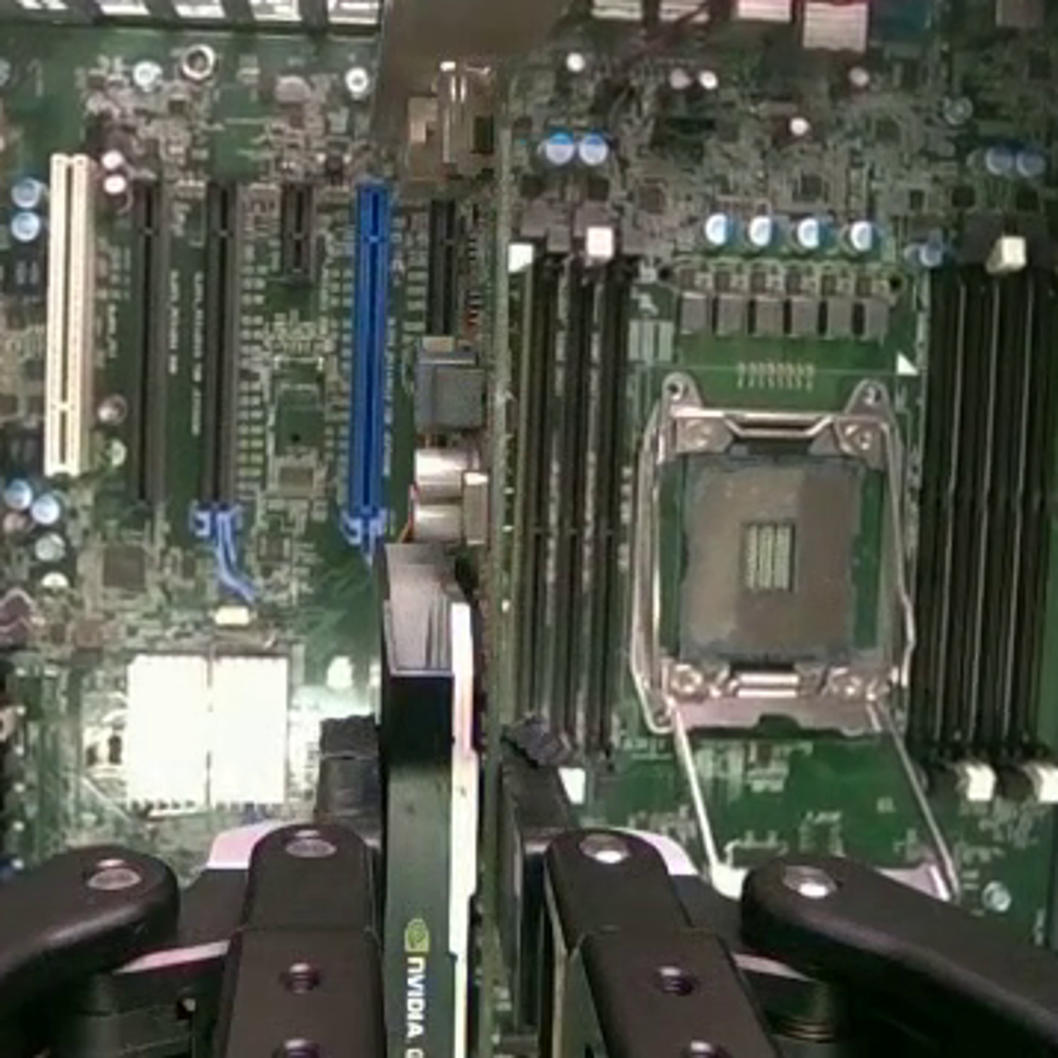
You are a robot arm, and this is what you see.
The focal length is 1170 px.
> Edge to edge, how wide is the square silver processor chip?
Best guess: 5.1 cm.
> In this picture, how far from the camera is the square silver processor chip?
The square silver processor chip sits about 33.1 cm away.
